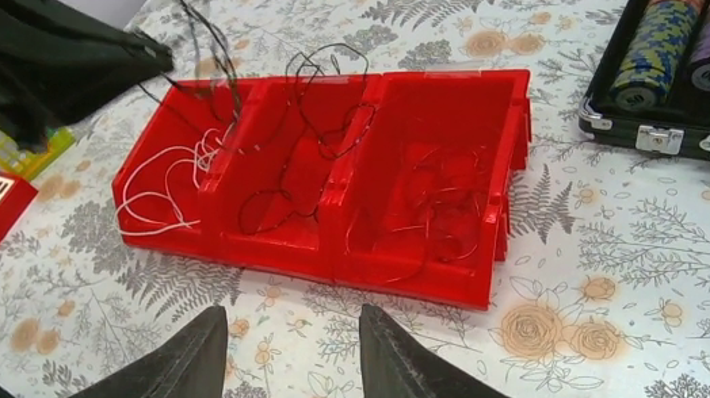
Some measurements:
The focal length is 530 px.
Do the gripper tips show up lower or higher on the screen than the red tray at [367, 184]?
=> The gripper tips are lower in the image.
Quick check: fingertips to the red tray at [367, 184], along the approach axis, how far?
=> Around 23.8 cm to go.
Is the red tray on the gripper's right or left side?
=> It's right for the red tray.
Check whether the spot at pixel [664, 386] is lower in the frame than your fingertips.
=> Yes.
